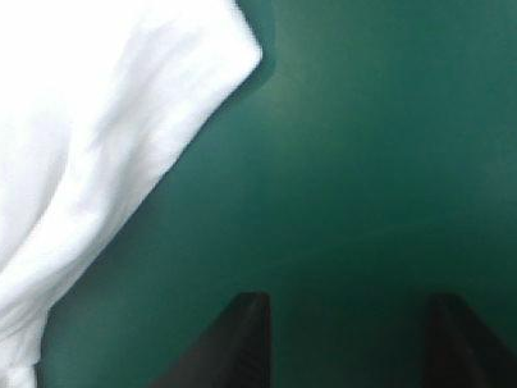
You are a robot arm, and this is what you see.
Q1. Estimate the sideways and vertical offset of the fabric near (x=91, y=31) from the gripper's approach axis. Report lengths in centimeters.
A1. 4.7 centimeters to the left, then 5.7 centimeters up

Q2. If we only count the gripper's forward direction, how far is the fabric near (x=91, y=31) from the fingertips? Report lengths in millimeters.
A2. approx. 15 millimeters

